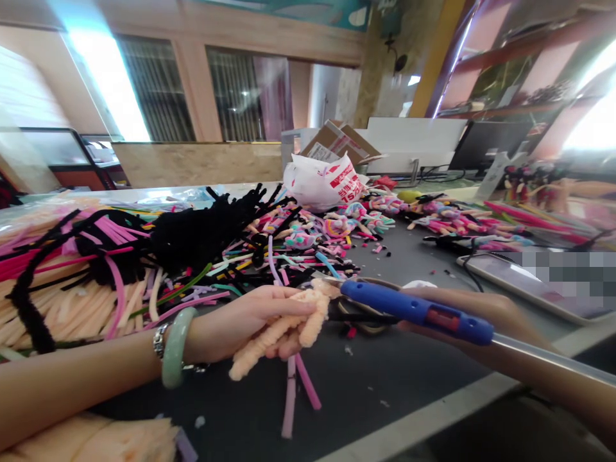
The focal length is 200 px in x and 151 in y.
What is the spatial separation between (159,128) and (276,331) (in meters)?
2.602

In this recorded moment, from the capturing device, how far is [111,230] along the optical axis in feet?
1.131

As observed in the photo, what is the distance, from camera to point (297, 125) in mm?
3613

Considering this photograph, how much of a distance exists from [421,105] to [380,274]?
2299mm

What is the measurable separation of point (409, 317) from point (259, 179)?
98.33 inches

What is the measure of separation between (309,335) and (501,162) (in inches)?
40.63

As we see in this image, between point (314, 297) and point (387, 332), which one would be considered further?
point (387, 332)

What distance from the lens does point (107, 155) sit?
2.515 m

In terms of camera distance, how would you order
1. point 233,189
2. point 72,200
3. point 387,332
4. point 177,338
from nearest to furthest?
1. point 177,338
2. point 387,332
3. point 72,200
4. point 233,189

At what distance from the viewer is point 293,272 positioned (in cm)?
33.3

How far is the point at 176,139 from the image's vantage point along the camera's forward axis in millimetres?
1986

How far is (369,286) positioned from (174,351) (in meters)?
0.168

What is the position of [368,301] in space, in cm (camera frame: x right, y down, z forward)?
(5.0, 7.9, 17.6)

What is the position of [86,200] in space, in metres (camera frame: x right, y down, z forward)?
(-0.573, -0.106, 0.467)

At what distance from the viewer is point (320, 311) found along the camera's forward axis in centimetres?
19.0

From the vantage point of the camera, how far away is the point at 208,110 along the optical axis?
1784mm

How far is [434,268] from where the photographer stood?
38.6 cm

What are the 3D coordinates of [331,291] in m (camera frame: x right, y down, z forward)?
(0.023, 0.082, 0.208)

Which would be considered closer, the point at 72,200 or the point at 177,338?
the point at 177,338

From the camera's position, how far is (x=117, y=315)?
21.6 centimetres

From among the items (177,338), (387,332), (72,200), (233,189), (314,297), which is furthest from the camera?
(233,189)

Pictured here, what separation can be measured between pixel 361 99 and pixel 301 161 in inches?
93.91

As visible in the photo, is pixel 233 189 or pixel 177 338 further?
pixel 233 189
